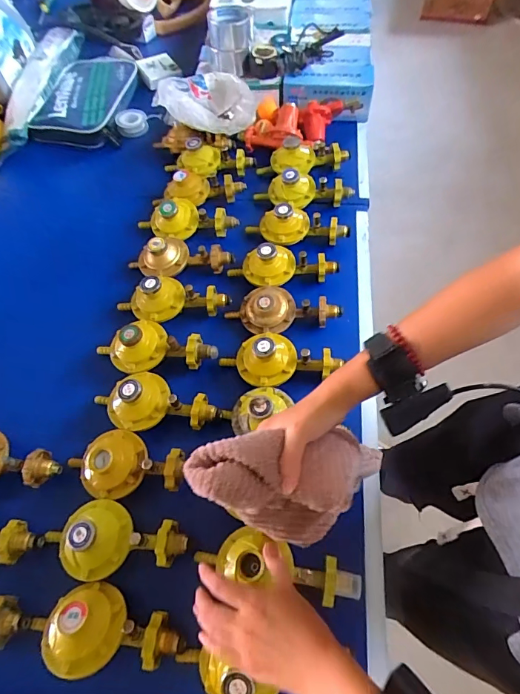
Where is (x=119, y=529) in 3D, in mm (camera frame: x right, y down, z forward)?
(-158, 205, 471)

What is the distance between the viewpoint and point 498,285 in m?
0.348

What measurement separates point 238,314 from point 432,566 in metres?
0.413

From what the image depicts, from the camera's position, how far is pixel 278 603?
1.221 feet

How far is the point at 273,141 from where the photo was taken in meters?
0.830

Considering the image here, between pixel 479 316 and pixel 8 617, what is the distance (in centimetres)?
55.2

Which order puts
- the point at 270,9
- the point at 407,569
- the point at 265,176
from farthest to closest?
the point at 270,9 → the point at 265,176 → the point at 407,569

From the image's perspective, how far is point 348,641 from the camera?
0.414m

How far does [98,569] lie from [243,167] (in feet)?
2.272

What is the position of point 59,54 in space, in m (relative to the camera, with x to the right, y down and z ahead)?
(-0.465, -0.678, 0.969)

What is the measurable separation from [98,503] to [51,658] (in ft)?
0.477

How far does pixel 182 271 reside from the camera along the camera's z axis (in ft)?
2.229

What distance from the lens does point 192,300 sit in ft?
2.118

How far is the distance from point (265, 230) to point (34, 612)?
0.611 m

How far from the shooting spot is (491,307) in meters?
0.355

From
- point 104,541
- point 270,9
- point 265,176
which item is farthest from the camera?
point 270,9

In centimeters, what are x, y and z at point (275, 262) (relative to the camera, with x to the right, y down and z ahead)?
(2.5, -13.3, 65.7)

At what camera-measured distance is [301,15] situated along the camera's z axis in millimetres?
989

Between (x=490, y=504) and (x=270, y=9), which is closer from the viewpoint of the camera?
(x=490, y=504)

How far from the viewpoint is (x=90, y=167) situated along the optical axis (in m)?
0.873

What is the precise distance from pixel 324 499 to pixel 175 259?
1.481ft

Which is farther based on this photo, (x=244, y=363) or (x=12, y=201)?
(x=12, y=201)

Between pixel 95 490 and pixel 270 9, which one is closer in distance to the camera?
pixel 95 490
